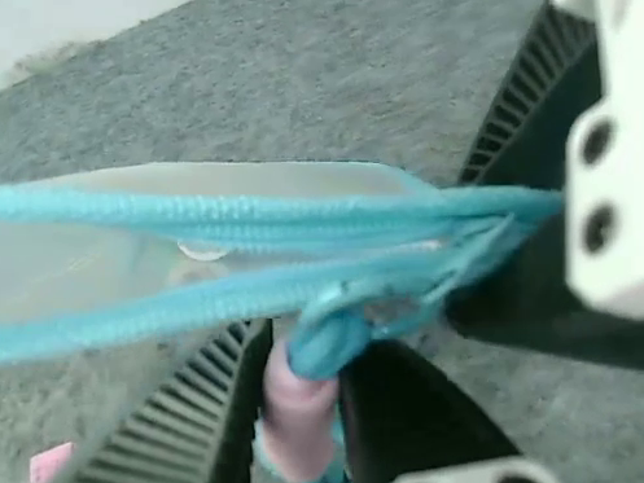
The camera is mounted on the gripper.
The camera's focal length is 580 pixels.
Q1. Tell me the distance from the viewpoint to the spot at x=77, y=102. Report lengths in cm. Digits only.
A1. 33.6

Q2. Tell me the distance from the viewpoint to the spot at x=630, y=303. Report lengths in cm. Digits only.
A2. 6.5

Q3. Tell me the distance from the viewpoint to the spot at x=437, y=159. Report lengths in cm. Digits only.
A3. 25.3

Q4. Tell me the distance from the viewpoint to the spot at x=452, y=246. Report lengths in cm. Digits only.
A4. 9.9

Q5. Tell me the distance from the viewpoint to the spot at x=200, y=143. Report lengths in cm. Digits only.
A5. 29.1

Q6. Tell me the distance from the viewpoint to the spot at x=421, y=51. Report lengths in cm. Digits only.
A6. 29.0

